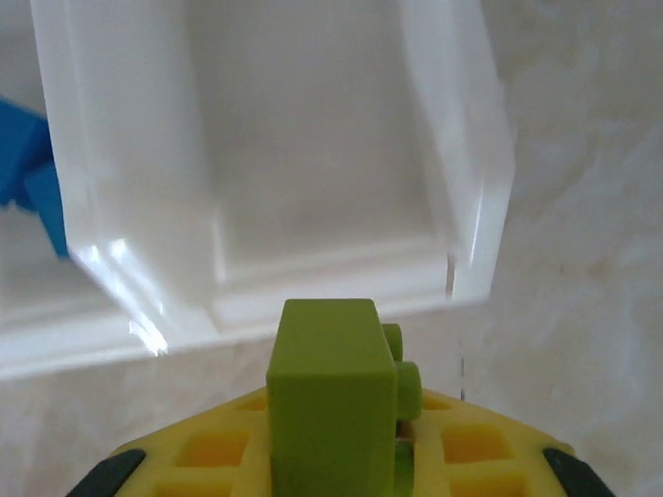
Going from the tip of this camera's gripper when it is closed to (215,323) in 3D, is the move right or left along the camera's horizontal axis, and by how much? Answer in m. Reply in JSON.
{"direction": "left", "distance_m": 0.045}

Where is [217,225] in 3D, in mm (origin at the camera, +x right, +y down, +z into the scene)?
(-54, -13, 192)

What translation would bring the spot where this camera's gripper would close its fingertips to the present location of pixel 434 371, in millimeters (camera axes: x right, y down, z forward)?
(46, 19, 93)

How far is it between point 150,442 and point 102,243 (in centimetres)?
7.5

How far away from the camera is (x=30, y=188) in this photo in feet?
0.561

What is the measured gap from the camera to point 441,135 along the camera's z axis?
14.2 cm

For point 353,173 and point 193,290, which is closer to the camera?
point 193,290

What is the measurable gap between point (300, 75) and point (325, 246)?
0.273 ft

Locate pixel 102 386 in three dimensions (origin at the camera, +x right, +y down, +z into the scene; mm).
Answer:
(-114, 66, 200)

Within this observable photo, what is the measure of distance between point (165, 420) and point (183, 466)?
0.156 m

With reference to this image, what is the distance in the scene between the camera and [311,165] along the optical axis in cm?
19.3

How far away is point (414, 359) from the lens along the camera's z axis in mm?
187

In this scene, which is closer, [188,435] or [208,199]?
[188,435]

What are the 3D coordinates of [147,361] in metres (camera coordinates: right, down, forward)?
(-0.090, 0.053, 0.199)

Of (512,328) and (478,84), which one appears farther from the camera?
(512,328)

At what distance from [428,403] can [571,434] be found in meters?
0.142

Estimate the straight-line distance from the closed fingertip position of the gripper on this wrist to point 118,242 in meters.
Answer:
0.079

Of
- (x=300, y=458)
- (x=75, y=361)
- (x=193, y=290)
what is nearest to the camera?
(x=300, y=458)

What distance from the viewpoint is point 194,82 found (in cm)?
19.7

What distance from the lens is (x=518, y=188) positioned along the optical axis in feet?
0.609

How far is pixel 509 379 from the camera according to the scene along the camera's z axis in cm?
18.3

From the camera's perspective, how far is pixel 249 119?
7.70 inches

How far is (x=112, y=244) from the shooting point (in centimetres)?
12.0

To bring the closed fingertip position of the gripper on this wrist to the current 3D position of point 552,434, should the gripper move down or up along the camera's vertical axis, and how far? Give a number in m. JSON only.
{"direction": "down", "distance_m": 0.046}

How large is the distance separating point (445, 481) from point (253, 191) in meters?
0.160

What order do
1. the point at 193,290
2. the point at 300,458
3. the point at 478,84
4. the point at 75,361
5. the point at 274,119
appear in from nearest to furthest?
1. the point at 300,458
2. the point at 478,84
3. the point at 193,290
4. the point at 75,361
5. the point at 274,119
